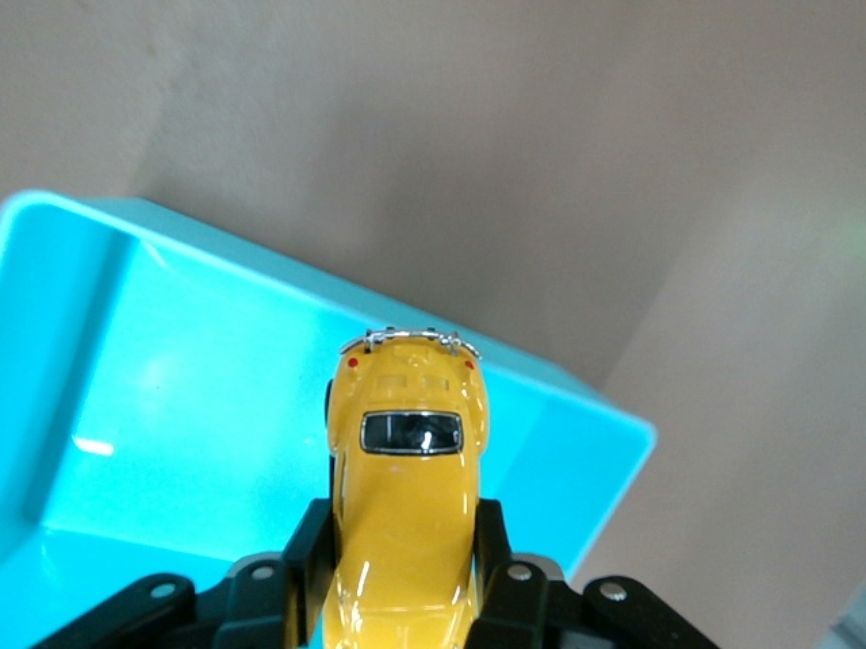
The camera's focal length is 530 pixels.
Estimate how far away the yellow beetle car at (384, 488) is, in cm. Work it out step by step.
Real size ≈ 4.0 cm
Edges: (332, 488), (478, 490)
Size in the image = √((478 − 332)² + (490 − 488)²) = 146 px
Distance from the camera = focal length × real size ÷ size in the image = 530 × 4.0 ÷ 146 = 14.5 cm
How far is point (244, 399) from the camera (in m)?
0.332
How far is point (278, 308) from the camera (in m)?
0.318
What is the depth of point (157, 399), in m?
0.320
